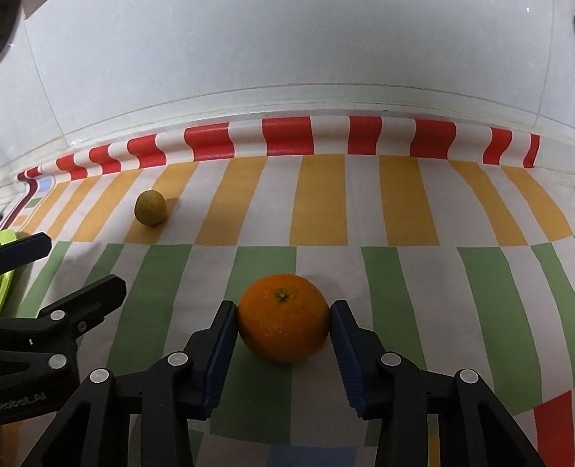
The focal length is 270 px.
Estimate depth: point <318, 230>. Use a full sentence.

The picture puts point <318, 230> at a depth of 18.1 cm.

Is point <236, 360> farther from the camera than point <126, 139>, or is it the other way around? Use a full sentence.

In this photo, of point <236, 360> and point <126, 139>, the more distant one is point <126, 139>.

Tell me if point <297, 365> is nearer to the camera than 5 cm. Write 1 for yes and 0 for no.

0

